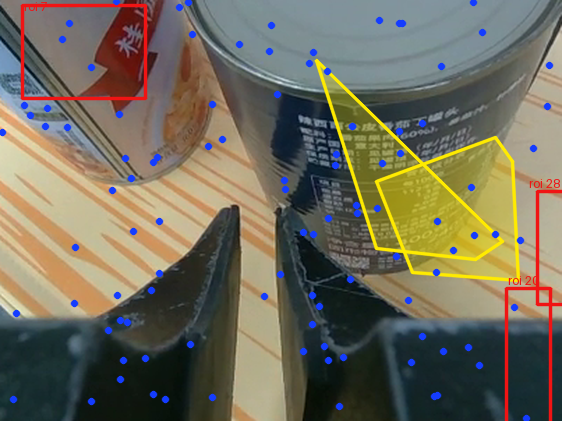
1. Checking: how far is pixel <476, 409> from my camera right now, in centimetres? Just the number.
3.2
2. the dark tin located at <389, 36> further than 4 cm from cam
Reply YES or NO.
YES
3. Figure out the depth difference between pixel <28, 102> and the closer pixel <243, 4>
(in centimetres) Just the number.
5.2
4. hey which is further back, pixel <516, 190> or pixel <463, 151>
pixel <516, 190>
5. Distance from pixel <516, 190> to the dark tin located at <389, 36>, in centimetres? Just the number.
11.1
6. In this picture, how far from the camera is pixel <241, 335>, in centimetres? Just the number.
17.7
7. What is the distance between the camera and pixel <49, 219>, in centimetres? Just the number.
20.3
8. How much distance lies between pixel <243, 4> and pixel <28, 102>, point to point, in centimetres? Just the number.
8.2
